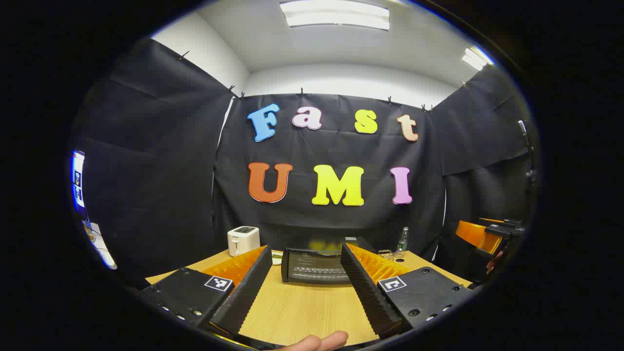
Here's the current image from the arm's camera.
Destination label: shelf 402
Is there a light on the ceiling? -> Yes, there is a bright light on the ceiling.
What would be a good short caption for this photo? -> A fisheye view of a gripper over a wooden table, with colourful letters on a black curtain behind it.
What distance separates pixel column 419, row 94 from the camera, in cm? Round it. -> 108 cm.
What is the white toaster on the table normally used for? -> Toasting bread
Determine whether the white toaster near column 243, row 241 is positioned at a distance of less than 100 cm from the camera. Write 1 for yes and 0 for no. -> 1
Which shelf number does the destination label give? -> The label gives shelf 402.
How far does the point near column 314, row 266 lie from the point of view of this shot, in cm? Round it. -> 45 cm.
